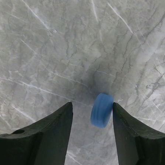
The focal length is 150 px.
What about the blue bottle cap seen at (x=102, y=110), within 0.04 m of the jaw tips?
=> Yes
